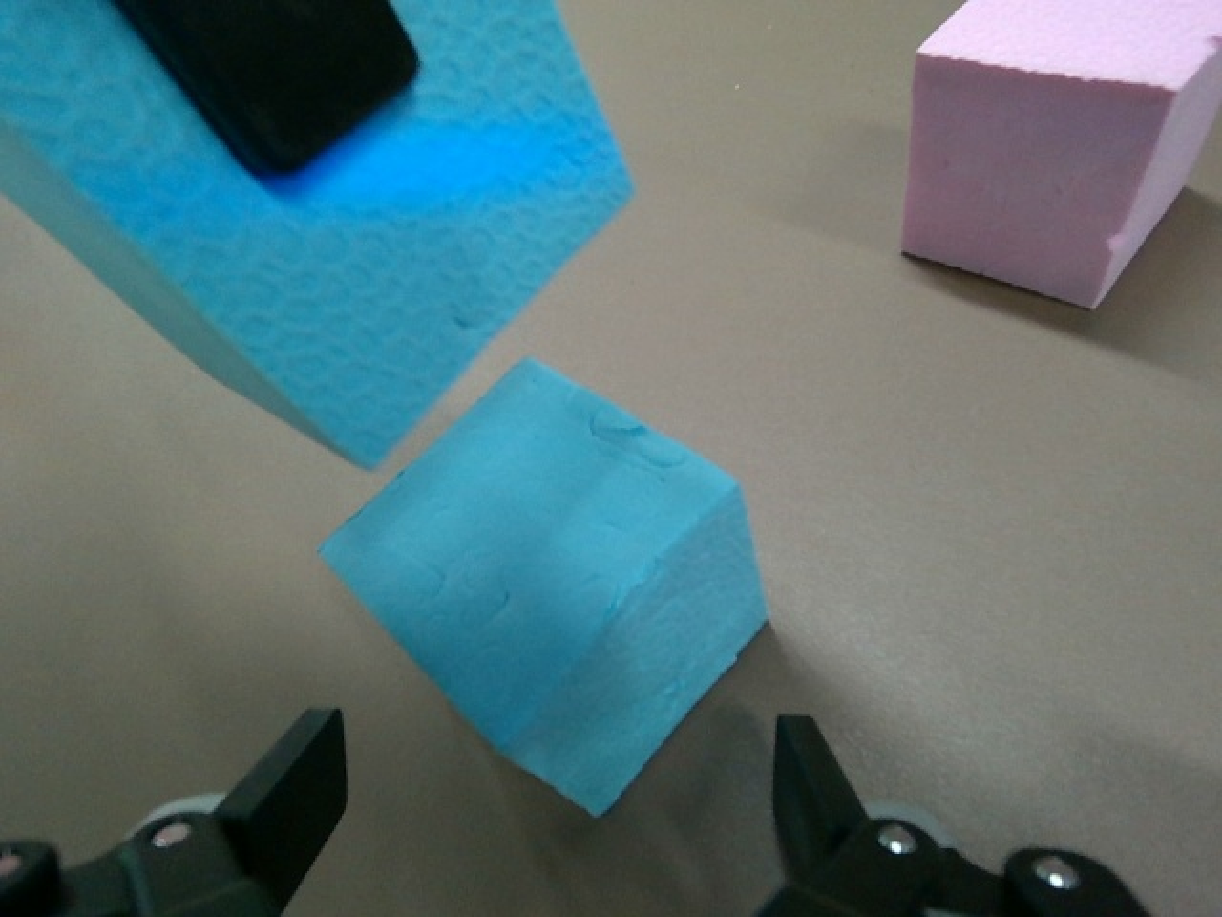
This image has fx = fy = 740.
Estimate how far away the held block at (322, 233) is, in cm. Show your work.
Physical size ~ 8.1 cm
Edge pixels: (50, 233), (594, 233)
Size in pixels = 594 - 50 = 544 px
Depth = focal length * physical size / size in pixels = 740 * 8.1 / 544 = 11.0 cm
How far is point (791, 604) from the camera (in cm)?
18.1
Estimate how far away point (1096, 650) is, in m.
0.16
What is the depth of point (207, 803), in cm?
18.4
